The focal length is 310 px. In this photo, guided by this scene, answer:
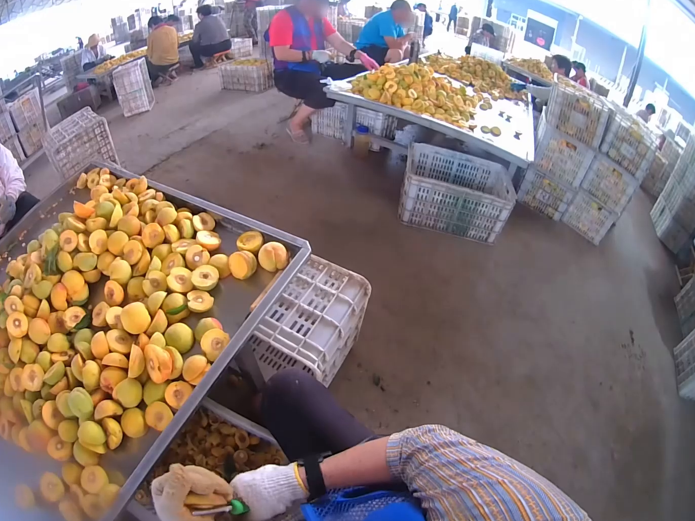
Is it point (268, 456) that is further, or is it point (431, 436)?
point (268, 456)

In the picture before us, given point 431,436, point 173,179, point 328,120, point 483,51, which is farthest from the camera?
point 483,51

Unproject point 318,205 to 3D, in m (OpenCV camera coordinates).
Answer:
(-0.141, -0.274, 1.541)

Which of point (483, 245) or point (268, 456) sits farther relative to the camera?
point (483, 245)

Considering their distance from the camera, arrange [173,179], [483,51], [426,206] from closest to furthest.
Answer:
[426,206], [173,179], [483,51]

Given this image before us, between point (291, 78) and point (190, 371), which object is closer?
point (190, 371)

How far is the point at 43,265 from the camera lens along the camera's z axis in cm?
51.1

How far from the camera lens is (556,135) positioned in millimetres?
1354

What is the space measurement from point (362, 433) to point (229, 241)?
0.555m

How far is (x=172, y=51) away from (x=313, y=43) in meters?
2.249

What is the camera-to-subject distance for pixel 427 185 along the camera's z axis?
129.9cm

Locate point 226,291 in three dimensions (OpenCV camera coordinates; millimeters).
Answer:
(-278, 73, 676)

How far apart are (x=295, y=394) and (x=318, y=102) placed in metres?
1.798

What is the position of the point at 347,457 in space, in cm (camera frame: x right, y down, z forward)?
(0.6, 26.3, 35.6)

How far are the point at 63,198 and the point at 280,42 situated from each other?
1513mm

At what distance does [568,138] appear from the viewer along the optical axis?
1.292m

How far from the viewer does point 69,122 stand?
41.65 inches

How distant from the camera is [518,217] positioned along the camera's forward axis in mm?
1672

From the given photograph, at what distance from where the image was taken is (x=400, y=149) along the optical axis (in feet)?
6.568

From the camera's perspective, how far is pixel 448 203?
1.322 metres

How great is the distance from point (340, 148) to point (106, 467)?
6.415 feet

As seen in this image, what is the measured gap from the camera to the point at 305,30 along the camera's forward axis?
1.621 m

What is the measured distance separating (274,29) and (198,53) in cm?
265.1
